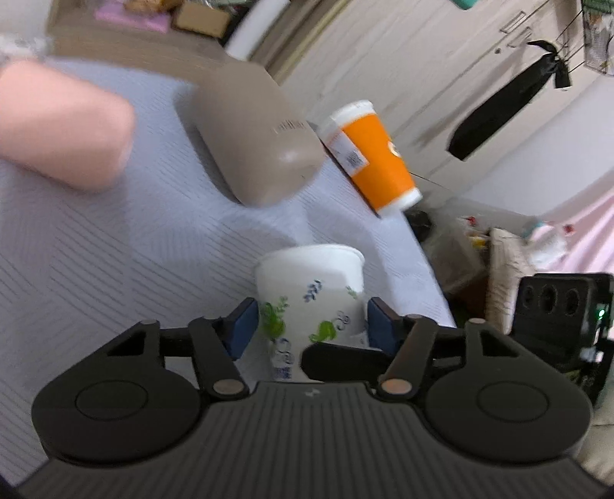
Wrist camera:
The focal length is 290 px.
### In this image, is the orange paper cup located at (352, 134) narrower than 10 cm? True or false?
True

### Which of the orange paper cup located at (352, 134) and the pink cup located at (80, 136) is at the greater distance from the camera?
That would be the orange paper cup.

